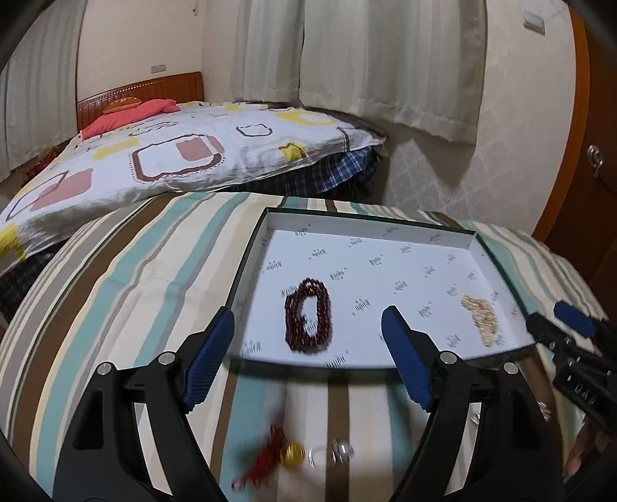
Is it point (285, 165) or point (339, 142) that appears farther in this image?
point (339, 142)

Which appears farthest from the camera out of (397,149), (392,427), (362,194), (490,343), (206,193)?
(362,194)

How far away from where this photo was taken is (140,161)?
0.474m

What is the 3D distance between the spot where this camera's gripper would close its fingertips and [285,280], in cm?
12.8

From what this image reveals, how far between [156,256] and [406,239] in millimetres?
348

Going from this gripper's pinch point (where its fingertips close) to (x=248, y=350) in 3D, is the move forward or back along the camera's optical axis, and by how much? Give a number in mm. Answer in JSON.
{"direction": "forward", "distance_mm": 56}

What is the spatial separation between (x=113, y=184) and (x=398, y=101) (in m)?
0.962

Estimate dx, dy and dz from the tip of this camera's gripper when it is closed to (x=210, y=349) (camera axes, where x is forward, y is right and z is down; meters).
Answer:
(-0.050, -0.038, 0.004)

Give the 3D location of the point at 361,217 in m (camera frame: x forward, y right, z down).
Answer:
(0.314, 0.071, -0.042)

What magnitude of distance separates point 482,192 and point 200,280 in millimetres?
914

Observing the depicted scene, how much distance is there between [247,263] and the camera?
0.782 ft

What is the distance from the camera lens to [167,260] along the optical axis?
263 mm

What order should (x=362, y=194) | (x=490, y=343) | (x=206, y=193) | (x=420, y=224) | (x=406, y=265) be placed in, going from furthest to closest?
(x=362, y=194) > (x=206, y=193) > (x=420, y=224) > (x=406, y=265) > (x=490, y=343)

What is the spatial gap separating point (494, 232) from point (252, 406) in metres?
0.572

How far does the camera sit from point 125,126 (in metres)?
1.175

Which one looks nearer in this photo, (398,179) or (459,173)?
(459,173)

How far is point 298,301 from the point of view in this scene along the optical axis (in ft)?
0.743

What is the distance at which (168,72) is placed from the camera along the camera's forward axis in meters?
1.606

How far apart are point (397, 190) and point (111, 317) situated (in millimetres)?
1053

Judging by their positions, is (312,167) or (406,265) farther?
(312,167)

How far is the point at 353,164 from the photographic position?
783 mm

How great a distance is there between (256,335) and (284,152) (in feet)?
1.913

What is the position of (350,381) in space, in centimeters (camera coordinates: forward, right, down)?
(17.1, 3.4, 10.8)

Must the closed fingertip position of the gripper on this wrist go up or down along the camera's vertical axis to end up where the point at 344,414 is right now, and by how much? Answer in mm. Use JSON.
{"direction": "down", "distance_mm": 92}

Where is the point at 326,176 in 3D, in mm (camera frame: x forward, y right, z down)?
(799, 65, -252)

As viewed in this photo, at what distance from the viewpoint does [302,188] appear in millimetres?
784

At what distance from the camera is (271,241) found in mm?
309
